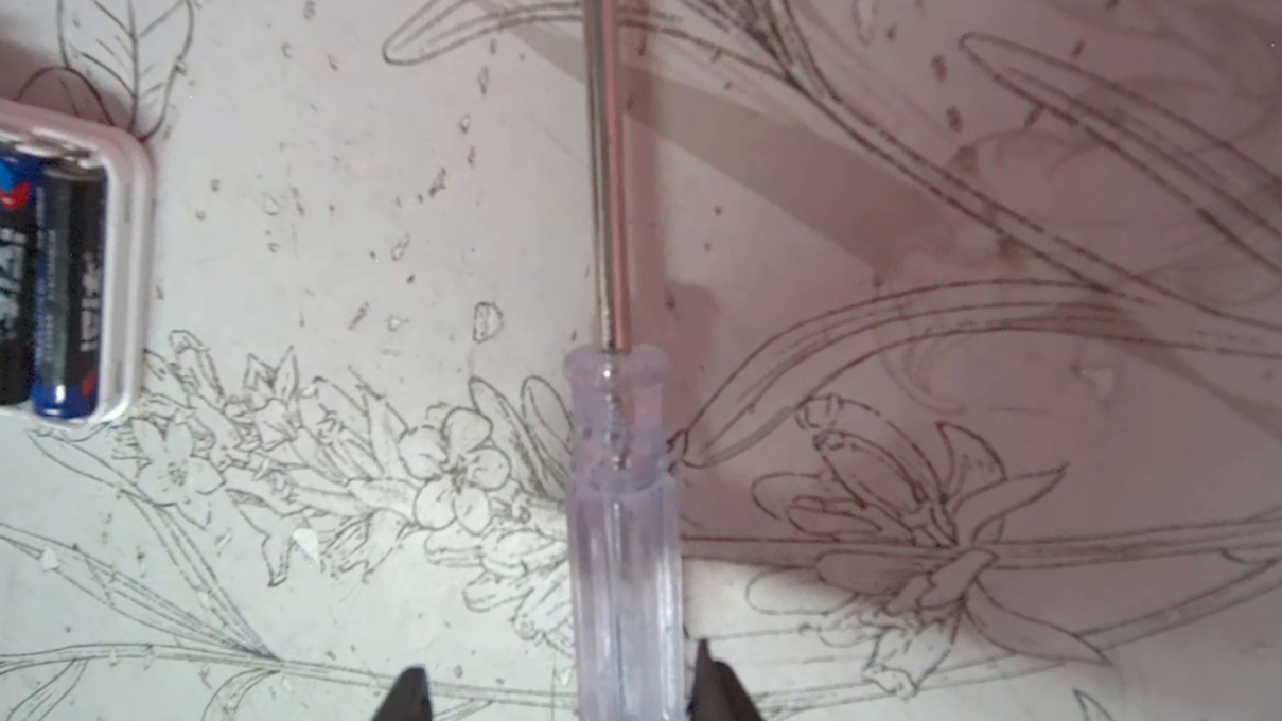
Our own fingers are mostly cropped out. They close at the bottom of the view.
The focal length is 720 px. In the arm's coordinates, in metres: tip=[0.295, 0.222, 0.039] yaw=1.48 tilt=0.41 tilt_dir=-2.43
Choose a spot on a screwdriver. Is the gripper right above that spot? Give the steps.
Screwdriver: at (622, 562)
Spot straight below the gripper: (596, 602)
Offset right in the image ≈ 0.003 m
Offset up in the image ≈ 0.007 m
Image right, in the arm's axes = (cos(yaw), sin(yaw)) = (cos(1.48), sin(1.48)) = (0.091, 0.996)
Image up, in the arm's axes = (-sin(yaw), cos(yaw)) = (-0.996, 0.091)
Move = offset right × image right + offset up × image up = 0.003 × (0.091, 0.996) + 0.007 × (-0.996, 0.091) = (-0.007, 0.004) m
Target = tip + move = (0.295, 0.222) + (-0.007, 0.004) = (0.288, 0.226) m
Length of the move = √((-0.007)² + 0.004²) = 0.008 m
Lined up (within 0.02 m)? 0.008 < 0.02, so yes
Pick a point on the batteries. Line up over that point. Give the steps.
Batteries: at (35, 280)
Spot straight below the gripper: (596, 602)
Offset right in the image ≈ -0.099 m
Offset up in the image ≈ 0.046 m
Image right, in the arm's axes = (cos(yaw), sin(yaw)) = (cos(1.48), sin(1.48)) = (0.091, 0.996)
Image up, in the arm's axes = (-sin(yaw), cos(yaw)) = (-0.996, 0.091)
Move = offset right × image right + offset up × image up = -0.099 × (0.091, 0.996) + 0.046 × (-0.996, 0.091) = (-0.055, -0.094) m
Target = tip + move = (0.295, 0.222) + (-0.055, -0.094) = (0.240, 0.128) m
Length of the move = √((-0.055)² + (-0.094)²) = 0.109 m
Lined up already (within 0.02 m)? 0.109 ≥ 0.02, so no
